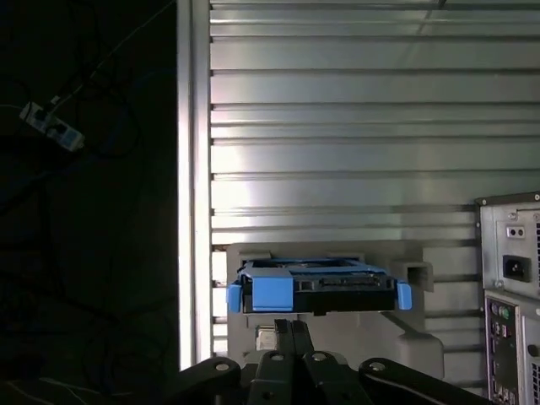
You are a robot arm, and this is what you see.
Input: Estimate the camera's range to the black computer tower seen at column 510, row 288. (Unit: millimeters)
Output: Roughly 344 millimetres.
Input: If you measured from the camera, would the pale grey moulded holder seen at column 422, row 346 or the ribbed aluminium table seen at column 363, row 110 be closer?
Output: The pale grey moulded holder.
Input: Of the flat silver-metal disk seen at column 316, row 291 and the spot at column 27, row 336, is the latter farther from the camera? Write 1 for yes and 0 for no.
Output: 1
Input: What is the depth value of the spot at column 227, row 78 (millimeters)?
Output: Roughly 379 millimetres.
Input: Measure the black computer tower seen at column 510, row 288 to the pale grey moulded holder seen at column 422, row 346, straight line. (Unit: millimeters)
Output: Roughly 188 millimetres.
